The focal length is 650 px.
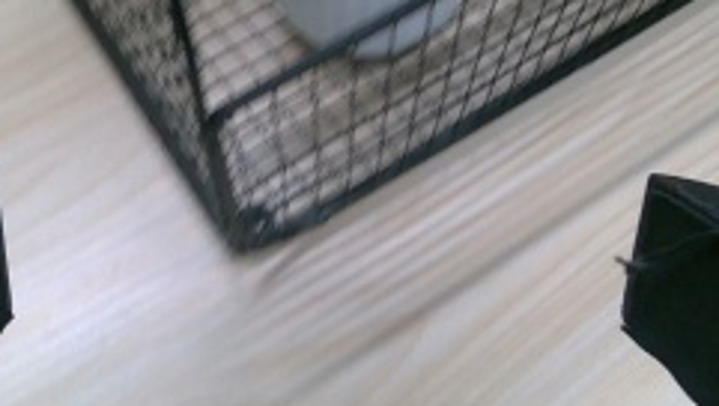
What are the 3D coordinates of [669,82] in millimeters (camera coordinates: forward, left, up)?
(294, -129, 52)

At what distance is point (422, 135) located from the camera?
0.28m

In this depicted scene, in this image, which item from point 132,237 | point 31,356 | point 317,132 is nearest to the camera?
point 31,356

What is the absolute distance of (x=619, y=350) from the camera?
0.792ft

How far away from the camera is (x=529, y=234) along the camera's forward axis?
259 millimetres

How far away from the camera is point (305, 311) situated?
0.24 m

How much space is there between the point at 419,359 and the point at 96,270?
0.13 metres

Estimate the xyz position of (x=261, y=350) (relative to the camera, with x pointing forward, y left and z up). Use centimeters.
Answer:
(23.3, 3.6, -5.3)

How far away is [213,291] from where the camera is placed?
0.795 ft

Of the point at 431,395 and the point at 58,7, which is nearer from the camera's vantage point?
the point at 431,395

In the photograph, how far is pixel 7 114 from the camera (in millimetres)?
274

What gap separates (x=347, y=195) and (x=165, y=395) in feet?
0.33

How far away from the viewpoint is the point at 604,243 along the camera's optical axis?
259mm

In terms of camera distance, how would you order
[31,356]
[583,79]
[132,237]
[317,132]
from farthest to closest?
[583,79]
[317,132]
[132,237]
[31,356]

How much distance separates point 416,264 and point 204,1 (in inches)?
6.49

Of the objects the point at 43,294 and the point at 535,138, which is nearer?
the point at 43,294

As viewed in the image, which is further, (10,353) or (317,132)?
(317,132)

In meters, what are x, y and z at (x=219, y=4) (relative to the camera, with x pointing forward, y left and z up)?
(0.306, 0.069, 0.097)

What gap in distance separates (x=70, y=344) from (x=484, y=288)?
0.506 ft

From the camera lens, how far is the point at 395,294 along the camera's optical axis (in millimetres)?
245

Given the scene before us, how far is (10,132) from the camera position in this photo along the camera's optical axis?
0.27m

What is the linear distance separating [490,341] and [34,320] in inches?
6.60

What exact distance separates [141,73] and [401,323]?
156 mm
